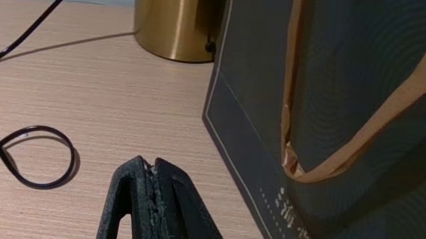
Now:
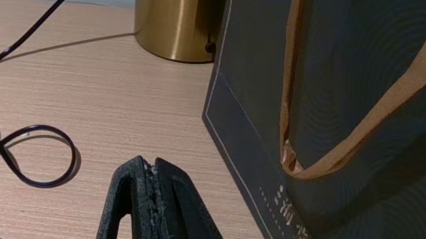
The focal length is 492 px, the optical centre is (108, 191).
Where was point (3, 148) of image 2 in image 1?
[1, 149]
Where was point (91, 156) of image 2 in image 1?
[90, 157]
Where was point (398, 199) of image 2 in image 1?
[401, 203]
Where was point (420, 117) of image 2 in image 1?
[424, 121]
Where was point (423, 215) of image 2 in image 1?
out of view
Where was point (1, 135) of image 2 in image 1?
out of view
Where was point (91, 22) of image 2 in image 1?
[90, 22]
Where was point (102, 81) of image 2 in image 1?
[101, 81]
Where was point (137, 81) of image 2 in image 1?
[137, 81]
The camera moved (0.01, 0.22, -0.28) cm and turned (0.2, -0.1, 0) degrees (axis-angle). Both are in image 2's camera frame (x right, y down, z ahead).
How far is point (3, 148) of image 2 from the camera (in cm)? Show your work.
Match in image 1: (1, 149)
Lens distortion: small
Corrected for the turn = (1, 149) rotated by (-0.2, 0.1, 0) degrees = (2, 151)
Parallax in y = 151 - 148 = 3 px, too small to triangulate
Depth by eye ≈ 40.0 cm
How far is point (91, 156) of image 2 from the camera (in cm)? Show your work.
Match in image 1: (90, 157)
Lens distortion: small
Corrected for the turn = (90, 157) rotated by (-0.2, 0.1, 0) degrees = (91, 159)
Parallax in y = 159 - 156 = 3 px, too small to triangulate
Depth by eye ≈ 39.7 cm
